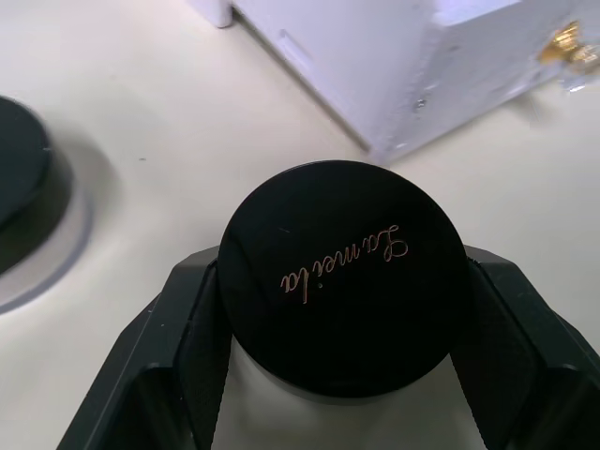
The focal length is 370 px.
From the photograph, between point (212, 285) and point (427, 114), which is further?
point (427, 114)

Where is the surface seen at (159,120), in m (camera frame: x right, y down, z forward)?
(-0.049, -0.036, 0.130)

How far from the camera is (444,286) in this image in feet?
0.243

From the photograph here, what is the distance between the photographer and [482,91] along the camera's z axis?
11.8cm

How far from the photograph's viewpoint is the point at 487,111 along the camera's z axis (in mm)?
142

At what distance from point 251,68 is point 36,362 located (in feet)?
0.401

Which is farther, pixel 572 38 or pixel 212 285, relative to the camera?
pixel 572 38

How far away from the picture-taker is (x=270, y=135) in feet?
0.424

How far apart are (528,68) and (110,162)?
14.3 centimetres

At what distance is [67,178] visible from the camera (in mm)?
95

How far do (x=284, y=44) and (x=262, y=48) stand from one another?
29mm

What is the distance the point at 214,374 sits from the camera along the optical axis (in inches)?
2.87

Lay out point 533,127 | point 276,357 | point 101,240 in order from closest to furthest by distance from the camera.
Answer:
point 276,357
point 101,240
point 533,127

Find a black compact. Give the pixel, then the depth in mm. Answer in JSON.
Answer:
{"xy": [342, 281], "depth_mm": 74}

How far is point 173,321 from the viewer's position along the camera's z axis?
0.062 m

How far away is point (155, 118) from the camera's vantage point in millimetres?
130

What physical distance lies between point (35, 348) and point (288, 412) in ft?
0.201

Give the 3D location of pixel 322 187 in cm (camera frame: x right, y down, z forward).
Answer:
(0.5, -0.8, 8.2)
